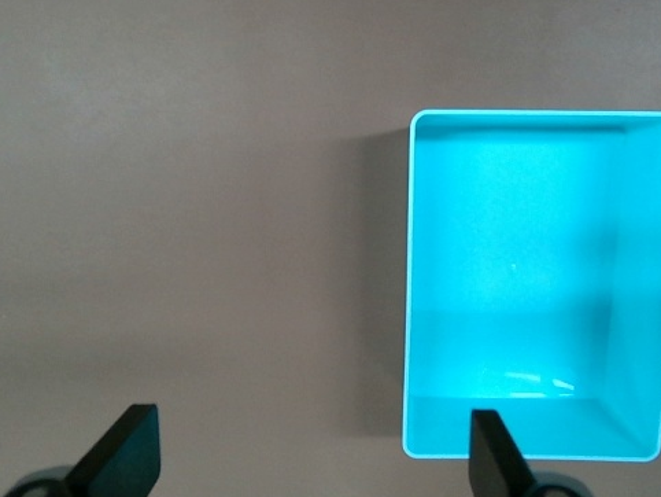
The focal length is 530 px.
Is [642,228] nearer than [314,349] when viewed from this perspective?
Yes

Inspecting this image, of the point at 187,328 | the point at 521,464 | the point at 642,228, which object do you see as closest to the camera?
the point at 521,464

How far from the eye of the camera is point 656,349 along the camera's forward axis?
0.47 meters

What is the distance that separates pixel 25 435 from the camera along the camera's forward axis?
63.9 centimetres

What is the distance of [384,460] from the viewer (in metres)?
0.61

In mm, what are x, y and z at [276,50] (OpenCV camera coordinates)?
(-55, -200, 530)

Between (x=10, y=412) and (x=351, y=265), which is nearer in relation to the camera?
(x=351, y=265)

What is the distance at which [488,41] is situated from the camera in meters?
0.51

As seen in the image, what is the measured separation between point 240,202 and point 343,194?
0.358ft

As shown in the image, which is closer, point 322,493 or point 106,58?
point 106,58

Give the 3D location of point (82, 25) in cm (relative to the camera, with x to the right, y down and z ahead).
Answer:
(-25.2, -22.7, 53.8)

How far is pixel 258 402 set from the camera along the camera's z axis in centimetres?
61.1

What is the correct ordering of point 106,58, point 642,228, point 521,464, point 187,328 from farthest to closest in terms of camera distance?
1. point 187,328
2. point 106,58
3. point 642,228
4. point 521,464

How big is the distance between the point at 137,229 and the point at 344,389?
0.29 m

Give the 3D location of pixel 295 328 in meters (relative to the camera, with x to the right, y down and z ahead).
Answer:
(-0.038, 0.087, 0.589)

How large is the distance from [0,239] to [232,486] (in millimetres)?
381

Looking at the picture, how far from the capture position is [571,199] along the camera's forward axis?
1.760 ft

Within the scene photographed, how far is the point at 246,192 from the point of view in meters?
0.56

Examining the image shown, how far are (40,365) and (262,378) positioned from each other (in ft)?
0.83

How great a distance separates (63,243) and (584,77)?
1.887 ft

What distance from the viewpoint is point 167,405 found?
0.62 metres

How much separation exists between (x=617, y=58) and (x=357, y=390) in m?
0.44

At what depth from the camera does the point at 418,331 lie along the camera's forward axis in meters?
0.58
